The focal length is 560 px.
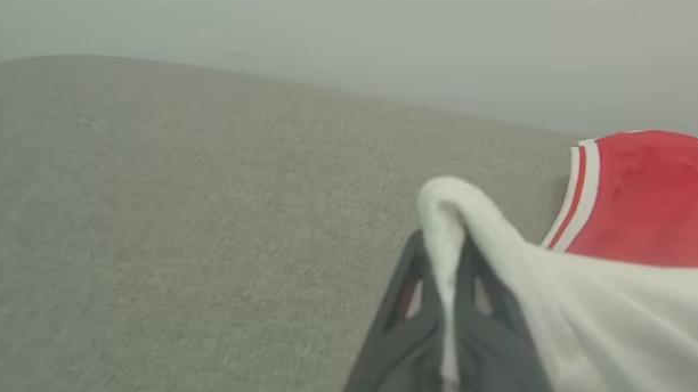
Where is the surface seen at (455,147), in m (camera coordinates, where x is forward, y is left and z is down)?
(0.357, -0.068, -0.032)

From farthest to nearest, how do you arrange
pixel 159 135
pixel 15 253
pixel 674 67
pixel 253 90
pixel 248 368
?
pixel 674 67 → pixel 253 90 → pixel 159 135 → pixel 15 253 → pixel 248 368

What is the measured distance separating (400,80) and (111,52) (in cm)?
29.3

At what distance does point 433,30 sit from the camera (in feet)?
1.73

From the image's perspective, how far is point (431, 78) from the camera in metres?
0.56

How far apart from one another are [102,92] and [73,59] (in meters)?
0.07

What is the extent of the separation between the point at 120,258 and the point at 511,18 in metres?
0.39

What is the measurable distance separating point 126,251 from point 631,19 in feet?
1.46

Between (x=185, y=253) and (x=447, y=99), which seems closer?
(x=185, y=253)

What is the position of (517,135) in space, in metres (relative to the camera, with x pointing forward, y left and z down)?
(0.383, -0.118, -0.044)

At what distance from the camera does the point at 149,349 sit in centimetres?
22.4

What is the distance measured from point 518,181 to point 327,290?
0.14 meters

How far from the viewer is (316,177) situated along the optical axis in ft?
1.03

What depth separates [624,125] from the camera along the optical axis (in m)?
0.53

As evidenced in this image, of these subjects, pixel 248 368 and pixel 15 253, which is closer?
pixel 248 368

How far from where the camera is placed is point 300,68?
1.921ft

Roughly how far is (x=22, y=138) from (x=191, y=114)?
0.277ft

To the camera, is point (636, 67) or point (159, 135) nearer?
point (159, 135)

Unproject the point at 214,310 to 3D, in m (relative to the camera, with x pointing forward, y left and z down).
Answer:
(0.238, 0.052, 0.045)

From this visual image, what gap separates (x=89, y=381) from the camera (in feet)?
0.70

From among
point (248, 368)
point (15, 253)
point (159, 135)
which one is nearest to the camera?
point (248, 368)

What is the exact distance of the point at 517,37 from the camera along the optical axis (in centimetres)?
50.9

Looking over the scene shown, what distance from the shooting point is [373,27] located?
54.1 centimetres
